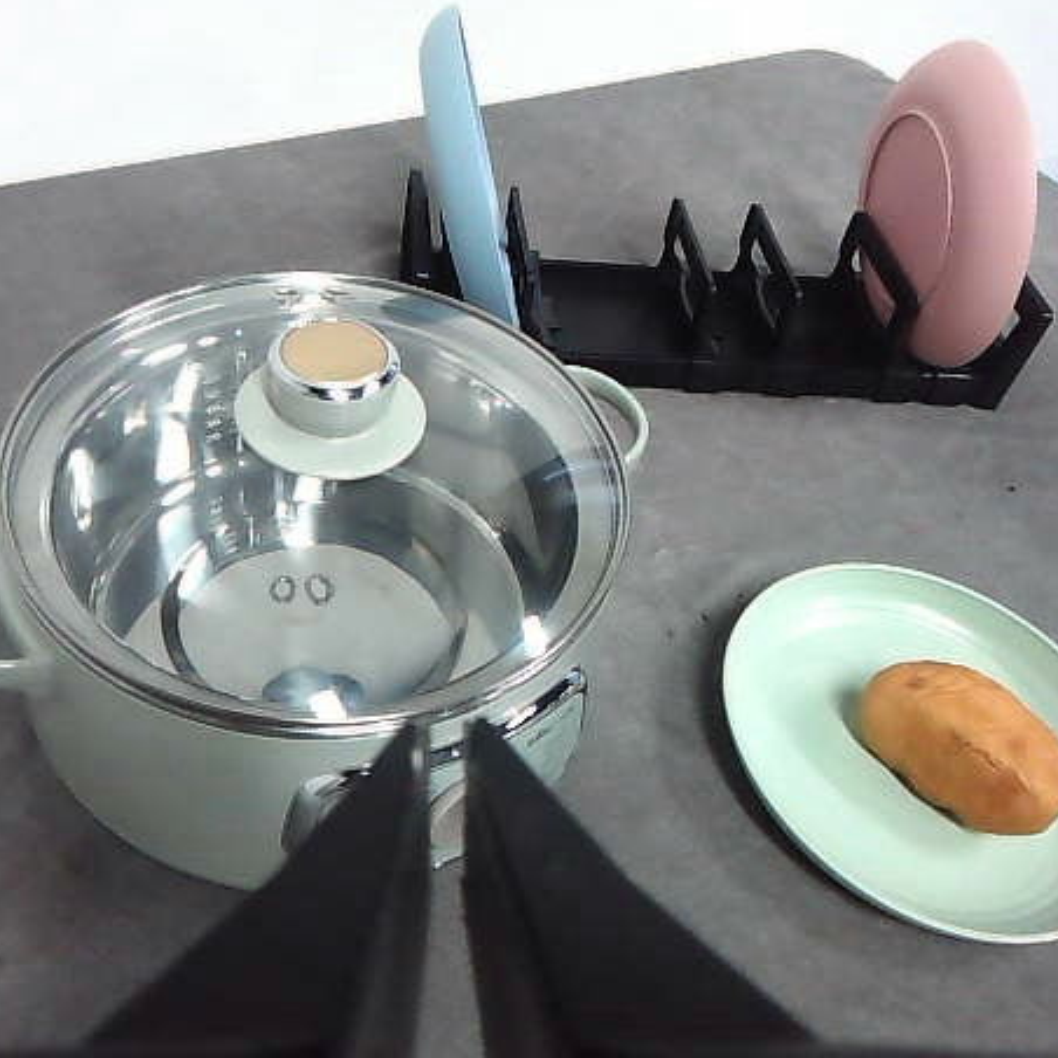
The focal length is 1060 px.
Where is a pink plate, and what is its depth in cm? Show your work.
Position in the image: (946, 193)
Endpoints: (947, 45), (947, 366)
Span in the image = 366 − 45 = 321 px
Real span ≈ 19.3 cm
Distance = focal length × real span / span in the image = 1060 × 19.3 / 321 = 63.7 cm
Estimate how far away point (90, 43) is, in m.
0.74
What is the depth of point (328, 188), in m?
0.82
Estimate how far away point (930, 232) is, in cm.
65.4
